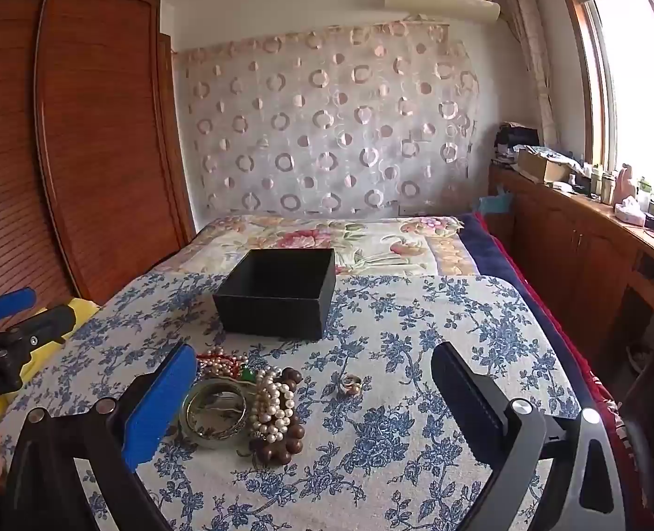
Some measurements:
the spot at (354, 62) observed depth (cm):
169
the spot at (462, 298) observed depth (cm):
37
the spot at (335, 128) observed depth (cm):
194
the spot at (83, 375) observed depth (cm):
25
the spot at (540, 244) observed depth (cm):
132
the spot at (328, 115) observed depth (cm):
190
